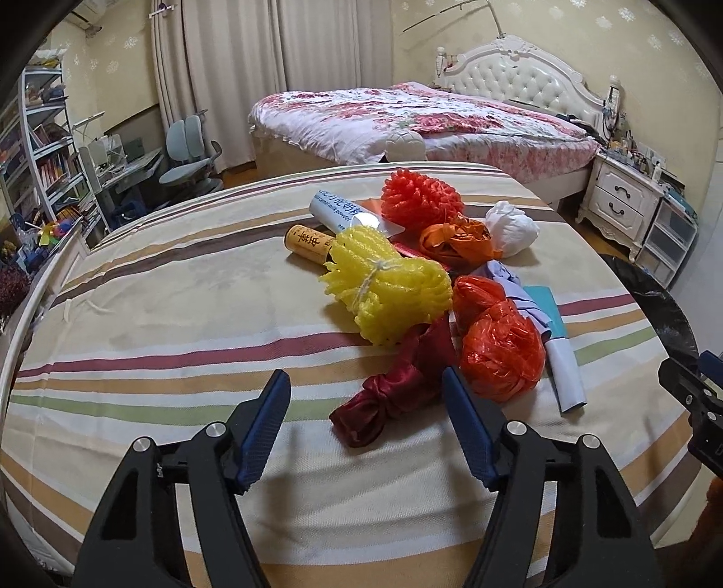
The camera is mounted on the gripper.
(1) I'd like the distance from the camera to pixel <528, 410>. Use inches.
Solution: 4.8 in.
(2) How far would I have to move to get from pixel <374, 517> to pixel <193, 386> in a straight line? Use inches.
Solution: 5.0 in.
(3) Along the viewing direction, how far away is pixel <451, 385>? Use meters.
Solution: 0.101 m.
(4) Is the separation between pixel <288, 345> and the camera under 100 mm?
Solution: Nope.
